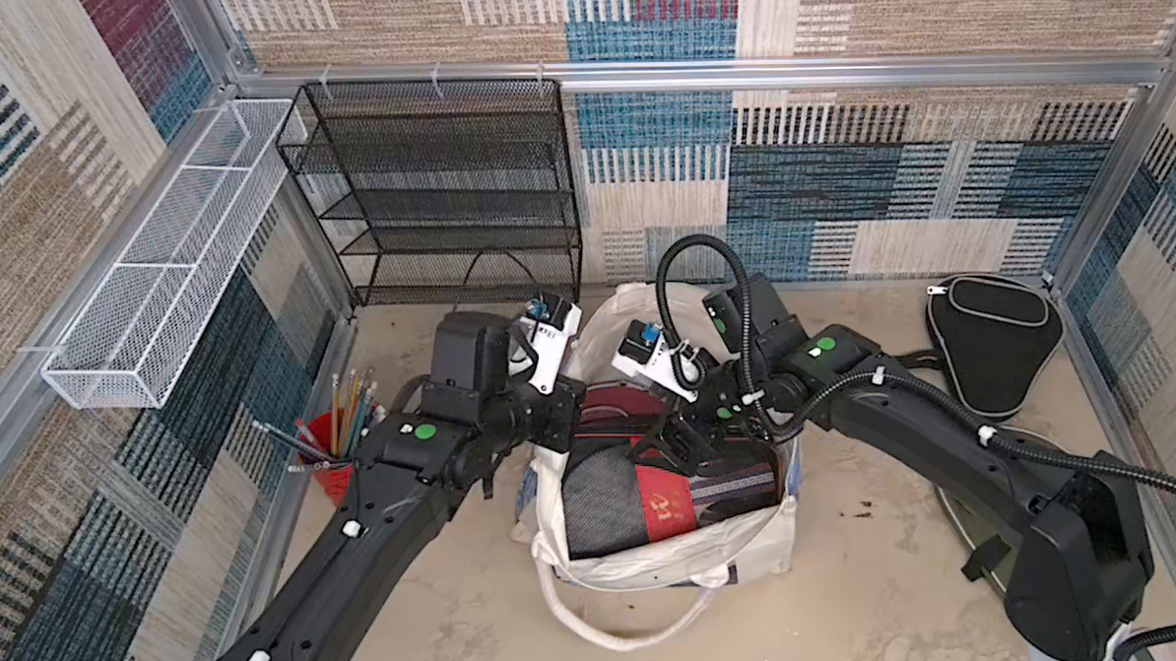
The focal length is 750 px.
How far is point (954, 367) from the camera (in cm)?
109.0
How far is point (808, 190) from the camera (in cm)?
113.4
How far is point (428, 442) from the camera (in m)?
0.560
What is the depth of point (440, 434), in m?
0.567
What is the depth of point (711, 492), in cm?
87.1
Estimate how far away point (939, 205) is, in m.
1.162
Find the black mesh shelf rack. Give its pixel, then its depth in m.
(409, 187), 1.115 m
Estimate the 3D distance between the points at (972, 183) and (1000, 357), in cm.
26.8
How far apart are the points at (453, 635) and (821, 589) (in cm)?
44.3
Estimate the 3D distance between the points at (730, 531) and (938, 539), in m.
0.353
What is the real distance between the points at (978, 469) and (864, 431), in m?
0.095
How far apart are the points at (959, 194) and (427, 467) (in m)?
0.922
